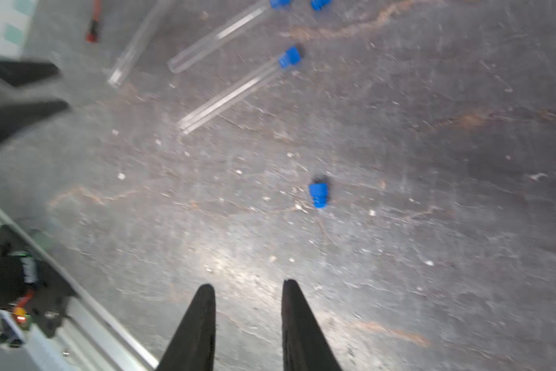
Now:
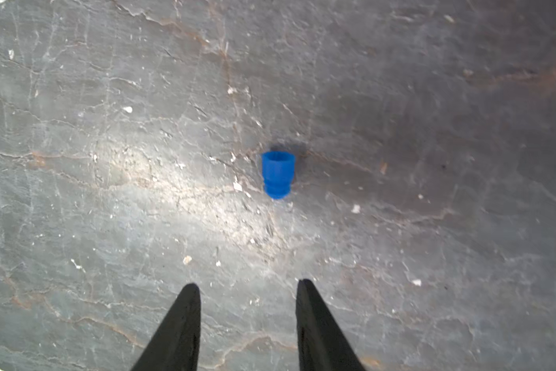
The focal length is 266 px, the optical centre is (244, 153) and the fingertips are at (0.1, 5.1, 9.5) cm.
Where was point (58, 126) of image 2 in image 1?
[205, 185]
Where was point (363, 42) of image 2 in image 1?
[353, 121]
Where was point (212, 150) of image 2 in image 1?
[282, 187]
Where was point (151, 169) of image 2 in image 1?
[251, 202]
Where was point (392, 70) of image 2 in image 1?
[373, 132]
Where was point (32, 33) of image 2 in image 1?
[197, 143]
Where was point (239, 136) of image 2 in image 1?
[296, 178]
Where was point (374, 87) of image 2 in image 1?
[364, 141]
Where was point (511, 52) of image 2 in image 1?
[436, 112]
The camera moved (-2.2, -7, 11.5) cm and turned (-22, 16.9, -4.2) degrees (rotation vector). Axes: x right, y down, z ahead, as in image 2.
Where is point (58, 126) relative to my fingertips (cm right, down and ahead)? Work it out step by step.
In image 1: (205, 185)
Lens distortion: small
Corrected for the turn = (205, 185) rotated by (22, -16.9, 4.2) degrees = (116, 72)
Shift in x = 116 - 58 = 58 px
Pixels from centre = 116 - 244 = -128 px
Depth = (focal length * move right - pixels from centre * move ahead) / shift = (266 * (-2.2) - (-128) * 11.5) / 58 = (-585.2 - (-1472)) / 58 = 886.8 / 58 = 15.3 cm
Right of the camera ~ -10.7 cm
Down from the camera ~ -1.4 cm
From the fingertips = (right, down, depth) - fingertips = (-10.7, -1.4, 15.3) - (0.1, 5.1, 9.5) = (-10.8, -6.5, 5.8) cm
Between the fingers? no
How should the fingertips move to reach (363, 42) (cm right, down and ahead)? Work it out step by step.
In image 1: (353, 121)
Lens distortion: small
Corrected for the turn = (353, 121) rotated by (22, -16.9, 4.2) degrees = (282, 19)
Shift in x = 282 - 363 = -81 px
Pixels from centre = 282 - 244 = 38 px
Depth = (focal length * move right - pixels from centre * move ahead) / shift = (266 * (-2.2) - 38 * 11.5) / (-81) = (-585.2 - 437) / (-81) = -1022.2 / (-81) = 12.6 cm
Right of the camera ~ 5.6 cm
Down from the camera ~ -4.9 cm
From the fingertips = (right, down, depth) - fingertips = (5.6, -4.9, 12.6) - (0.1, 5.1, 9.5) = (5.5, -10.0, 3.1) cm
Between the fingers? no
